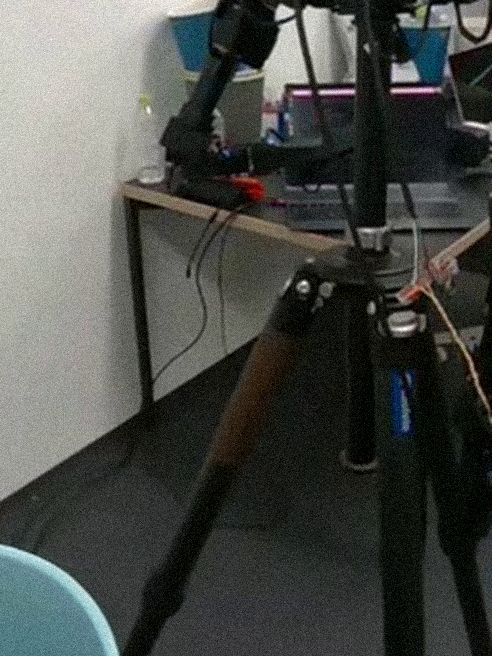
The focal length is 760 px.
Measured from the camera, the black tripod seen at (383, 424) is 70 centimetres away.
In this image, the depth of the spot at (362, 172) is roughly 65 centimetres.
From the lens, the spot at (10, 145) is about 151 centimetres away.
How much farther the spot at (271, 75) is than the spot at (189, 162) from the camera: 127 centimetres.
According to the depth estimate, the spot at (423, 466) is 71 centimetres from the camera.
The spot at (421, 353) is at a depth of 68 centimetres.
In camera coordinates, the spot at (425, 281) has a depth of 61 centimetres.
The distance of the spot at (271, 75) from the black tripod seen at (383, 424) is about 159 centimetres.
